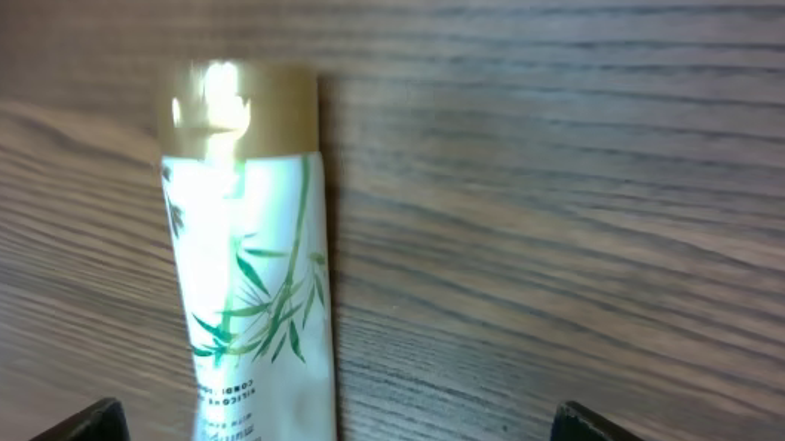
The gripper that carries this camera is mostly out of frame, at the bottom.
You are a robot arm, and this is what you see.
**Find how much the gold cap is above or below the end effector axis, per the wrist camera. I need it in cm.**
5.3 cm up.

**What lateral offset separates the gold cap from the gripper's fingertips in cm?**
2.7 cm left.

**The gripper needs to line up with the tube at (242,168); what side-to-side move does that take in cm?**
2.6 cm left.

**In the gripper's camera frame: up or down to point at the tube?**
Up.

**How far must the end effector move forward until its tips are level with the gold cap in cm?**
6.2 cm.

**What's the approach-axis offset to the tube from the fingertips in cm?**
5.8 cm.

